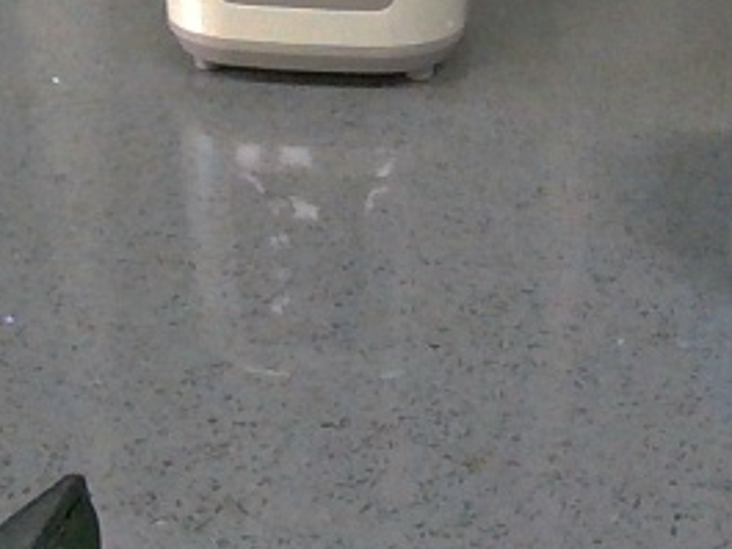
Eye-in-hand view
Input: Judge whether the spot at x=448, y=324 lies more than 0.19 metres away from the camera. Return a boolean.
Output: true
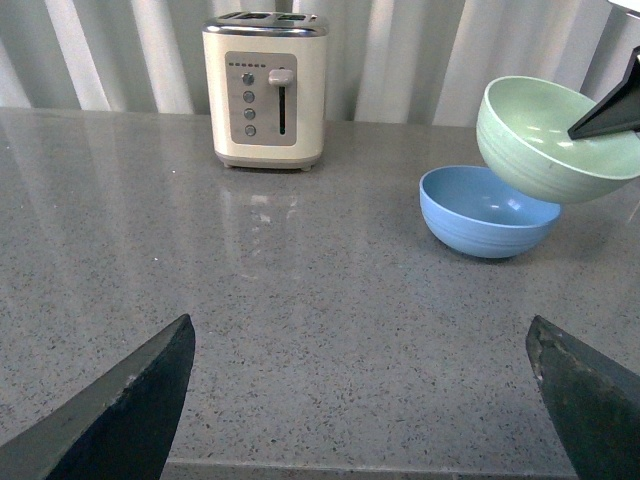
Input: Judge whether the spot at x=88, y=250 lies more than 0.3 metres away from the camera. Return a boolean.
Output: true
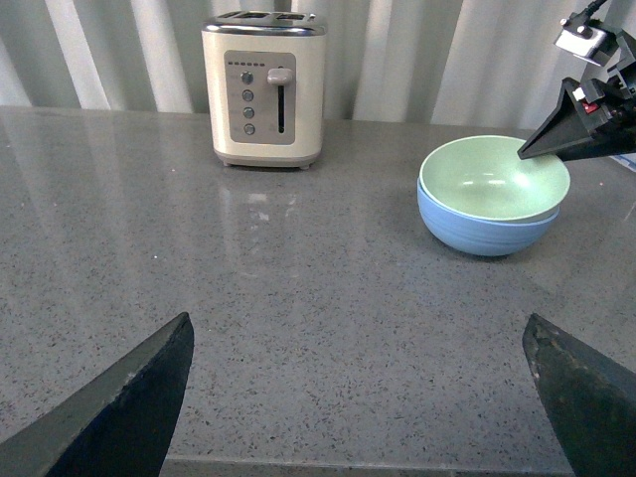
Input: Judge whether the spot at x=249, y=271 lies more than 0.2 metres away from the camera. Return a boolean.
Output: true
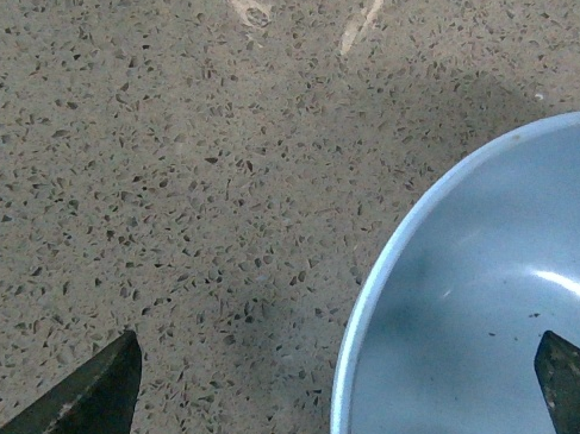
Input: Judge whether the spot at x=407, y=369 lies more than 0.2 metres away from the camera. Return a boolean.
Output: false
